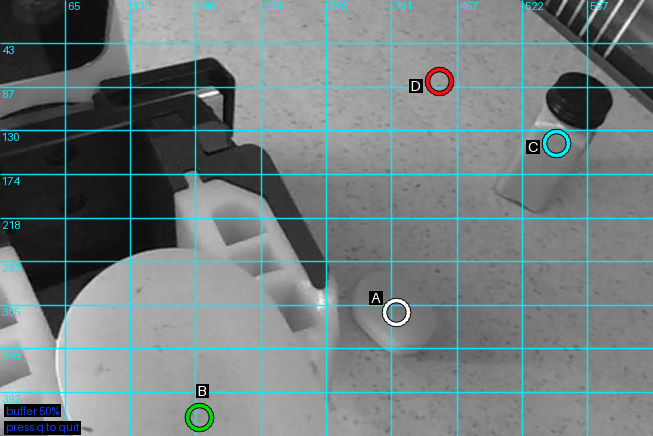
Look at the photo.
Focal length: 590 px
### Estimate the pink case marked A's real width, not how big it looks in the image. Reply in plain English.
Maybe 0.060 meters.

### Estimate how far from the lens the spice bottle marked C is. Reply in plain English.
0.412 meters.

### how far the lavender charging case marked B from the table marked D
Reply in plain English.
My estimate is 0.509 meters.

